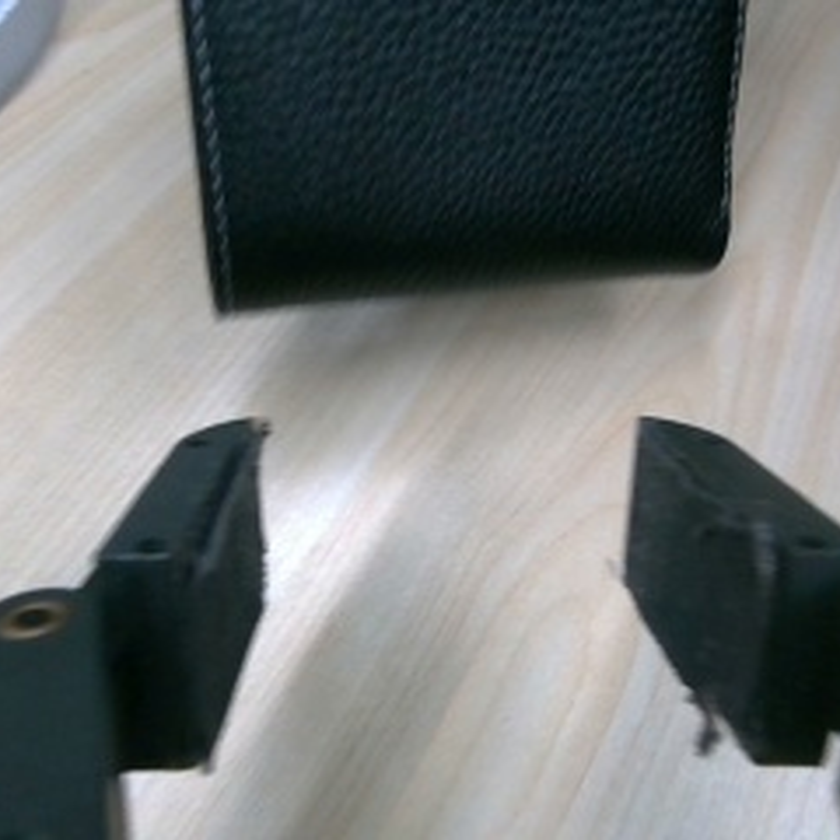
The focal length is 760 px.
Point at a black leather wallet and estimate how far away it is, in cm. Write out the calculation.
Pixel: (463, 145)
Endpoints: (197, 155), (729, 155)
Size in pixels = 729 - 197 = 532 px
Real size ≈ 9.9 cm
Depth = focal length · real size / size in pixels = 760 · 9.9 / 532 = 14.1 cm
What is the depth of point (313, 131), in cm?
12.8
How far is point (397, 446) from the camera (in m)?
0.15
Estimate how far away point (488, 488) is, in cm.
15.1
